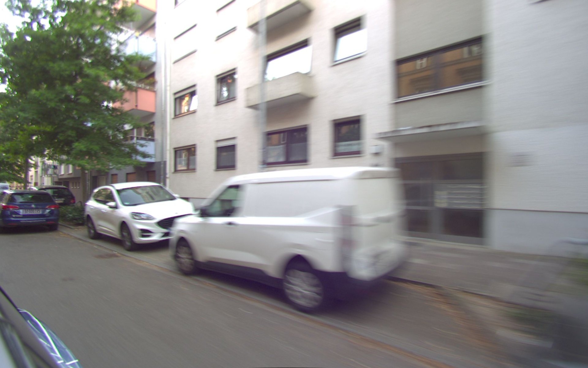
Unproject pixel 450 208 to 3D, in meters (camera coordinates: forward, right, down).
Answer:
(7.10, 3.74, 0.57)

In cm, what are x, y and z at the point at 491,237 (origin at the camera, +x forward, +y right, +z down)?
(659, 435, 113)

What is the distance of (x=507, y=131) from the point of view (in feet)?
20.8

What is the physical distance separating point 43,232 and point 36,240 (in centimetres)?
203

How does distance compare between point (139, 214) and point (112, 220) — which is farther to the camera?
point (112, 220)

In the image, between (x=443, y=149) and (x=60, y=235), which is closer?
(x=443, y=149)

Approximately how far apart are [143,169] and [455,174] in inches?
647

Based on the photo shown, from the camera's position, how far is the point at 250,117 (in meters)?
11.7

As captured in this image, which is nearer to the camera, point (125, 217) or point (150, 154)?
point (125, 217)

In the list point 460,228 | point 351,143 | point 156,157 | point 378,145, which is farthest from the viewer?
point 156,157

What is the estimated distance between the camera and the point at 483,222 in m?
6.70

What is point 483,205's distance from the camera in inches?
263

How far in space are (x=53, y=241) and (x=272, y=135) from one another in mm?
7545

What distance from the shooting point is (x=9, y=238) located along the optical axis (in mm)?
8960

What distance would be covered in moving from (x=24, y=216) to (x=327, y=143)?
10324 millimetres

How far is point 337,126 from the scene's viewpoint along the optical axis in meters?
9.41

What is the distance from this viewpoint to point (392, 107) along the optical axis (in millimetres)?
8015

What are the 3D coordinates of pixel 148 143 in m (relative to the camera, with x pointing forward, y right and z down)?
(16.58, -7.64, -2.10)

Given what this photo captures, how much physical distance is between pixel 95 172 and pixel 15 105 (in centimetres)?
1262

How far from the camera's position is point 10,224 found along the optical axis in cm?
1025

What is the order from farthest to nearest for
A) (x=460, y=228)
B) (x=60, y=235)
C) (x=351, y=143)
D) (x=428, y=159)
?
1. (x=60, y=235)
2. (x=351, y=143)
3. (x=428, y=159)
4. (x=460, y=228)

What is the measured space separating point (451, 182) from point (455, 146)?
82 centimetres

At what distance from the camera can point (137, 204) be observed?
25.5 ft
